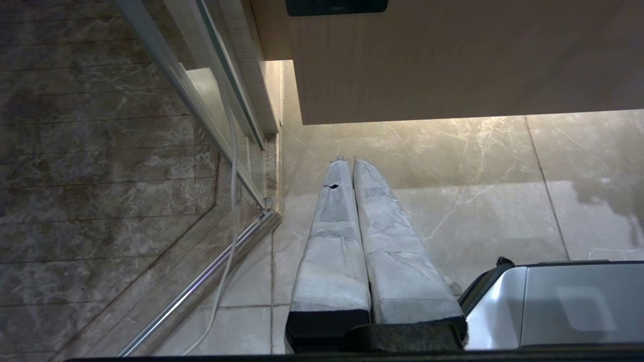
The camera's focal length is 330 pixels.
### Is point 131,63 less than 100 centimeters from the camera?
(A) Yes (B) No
A

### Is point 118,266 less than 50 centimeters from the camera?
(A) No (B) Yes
A

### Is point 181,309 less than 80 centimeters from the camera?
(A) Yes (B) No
A

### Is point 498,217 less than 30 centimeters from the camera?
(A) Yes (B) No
B

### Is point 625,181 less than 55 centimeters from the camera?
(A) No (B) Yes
A

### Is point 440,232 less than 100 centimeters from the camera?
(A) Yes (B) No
A

